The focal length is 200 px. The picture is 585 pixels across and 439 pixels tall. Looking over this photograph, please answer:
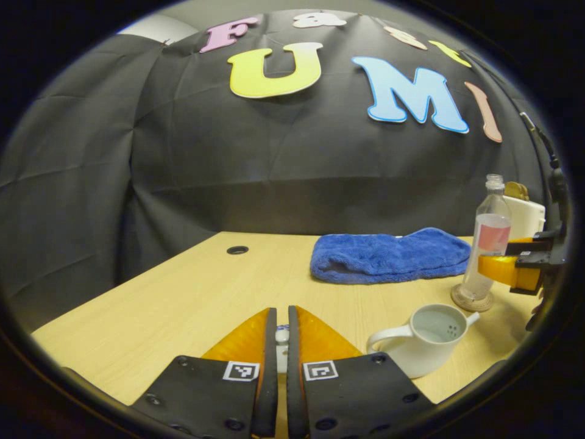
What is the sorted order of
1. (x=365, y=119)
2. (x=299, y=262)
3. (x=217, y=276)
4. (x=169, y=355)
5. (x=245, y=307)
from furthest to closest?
(x=365, y=119) > (x=299, y=262) > (x=217, y=276) > (x=245, y=307) > (x=169, y=355)

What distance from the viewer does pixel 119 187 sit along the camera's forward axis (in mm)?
492

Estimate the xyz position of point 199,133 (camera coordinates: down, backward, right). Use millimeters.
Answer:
(-333, -548, -309)

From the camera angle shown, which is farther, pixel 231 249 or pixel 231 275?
pixel 231 249

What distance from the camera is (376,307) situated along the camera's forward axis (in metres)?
0.240

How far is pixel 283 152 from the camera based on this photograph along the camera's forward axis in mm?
538

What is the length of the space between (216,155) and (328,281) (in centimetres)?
52.7

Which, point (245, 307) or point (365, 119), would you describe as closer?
point (245, 307)

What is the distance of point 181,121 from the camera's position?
1.766ft

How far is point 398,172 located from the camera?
0.494 metres

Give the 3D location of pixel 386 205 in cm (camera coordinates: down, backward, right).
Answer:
(-4.9, -52.9, 27.9)

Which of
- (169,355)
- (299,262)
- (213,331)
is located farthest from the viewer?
(299,262)

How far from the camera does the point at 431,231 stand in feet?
1.367

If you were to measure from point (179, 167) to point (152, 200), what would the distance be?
0.188 metres

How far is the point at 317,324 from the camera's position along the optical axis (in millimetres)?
109

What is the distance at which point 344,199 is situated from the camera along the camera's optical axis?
1.802 ft

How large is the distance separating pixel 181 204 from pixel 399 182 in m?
0.727

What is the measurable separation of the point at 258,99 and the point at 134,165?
0.562 metres

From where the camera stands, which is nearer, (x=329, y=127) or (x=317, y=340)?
(x=317, y=340)

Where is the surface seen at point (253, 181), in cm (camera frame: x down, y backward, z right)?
(-13.2, -57.3, -11.8)

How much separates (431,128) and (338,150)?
0.331 m

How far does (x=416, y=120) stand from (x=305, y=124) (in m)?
0.353

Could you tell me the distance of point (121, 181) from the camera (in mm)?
498
